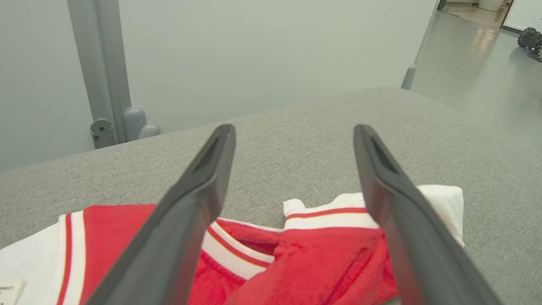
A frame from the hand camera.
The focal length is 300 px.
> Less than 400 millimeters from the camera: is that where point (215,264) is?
Yes
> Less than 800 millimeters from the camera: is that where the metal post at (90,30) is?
Yes
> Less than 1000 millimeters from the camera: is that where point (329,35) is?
Yes
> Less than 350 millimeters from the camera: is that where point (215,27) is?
No
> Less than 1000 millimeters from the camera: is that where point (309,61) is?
Yes
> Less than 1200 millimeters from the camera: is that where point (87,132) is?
Yes
